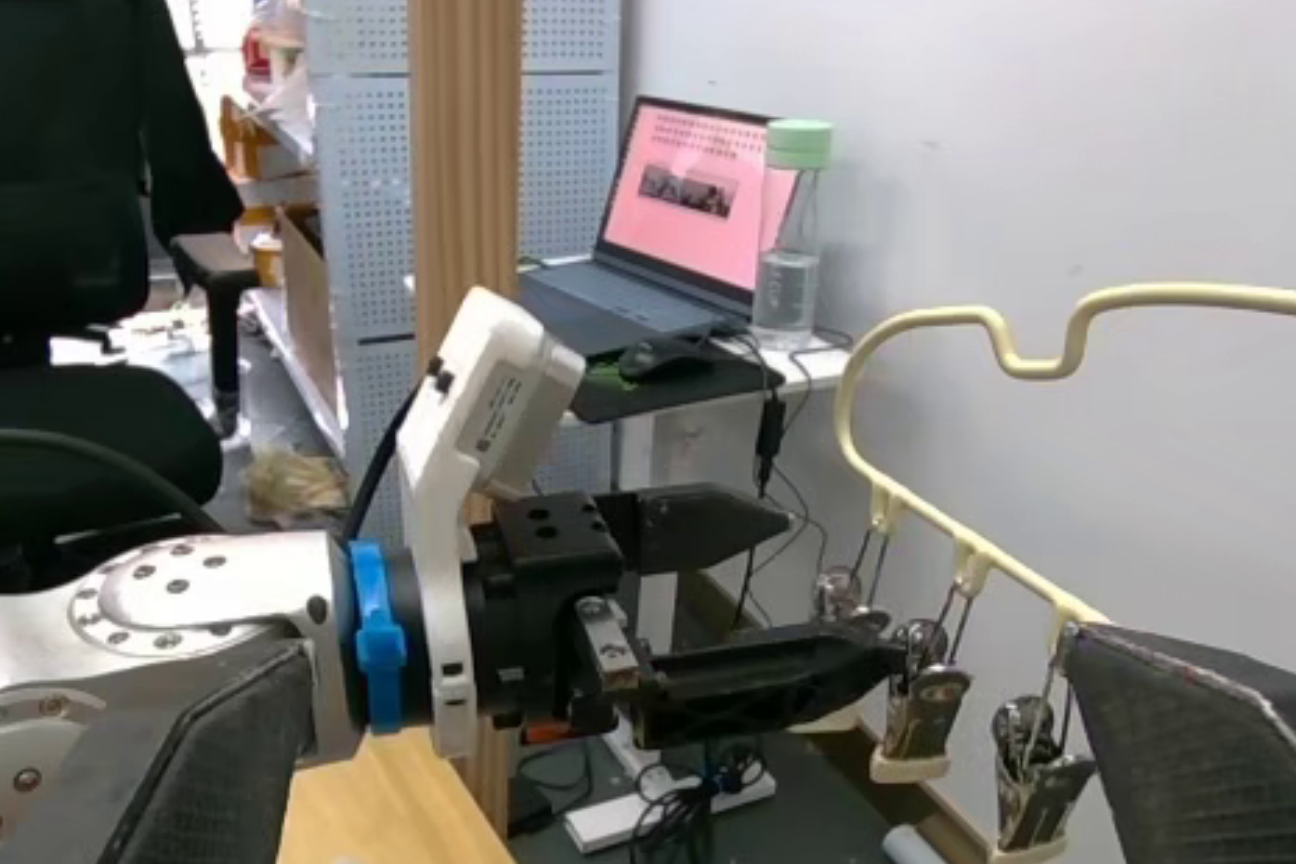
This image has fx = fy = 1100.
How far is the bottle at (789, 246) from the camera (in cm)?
124.4
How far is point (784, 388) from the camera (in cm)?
120.3
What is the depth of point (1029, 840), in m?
0.285
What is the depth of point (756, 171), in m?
1.376
